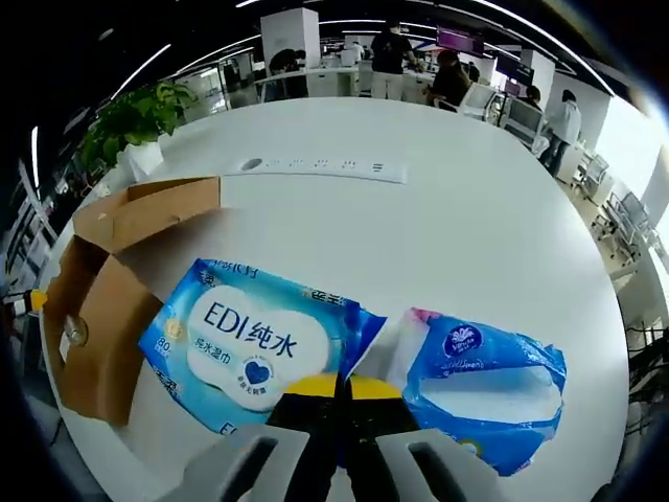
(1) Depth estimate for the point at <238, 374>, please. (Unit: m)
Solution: about 0.115 m
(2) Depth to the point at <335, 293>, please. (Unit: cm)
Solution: about 18.5 cm
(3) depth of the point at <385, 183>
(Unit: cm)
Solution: about 27.5 cm
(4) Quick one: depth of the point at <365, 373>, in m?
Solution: about 0.146 m
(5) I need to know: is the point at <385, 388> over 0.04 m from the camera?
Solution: yes
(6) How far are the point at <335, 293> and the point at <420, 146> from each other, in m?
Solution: about 0.341 m
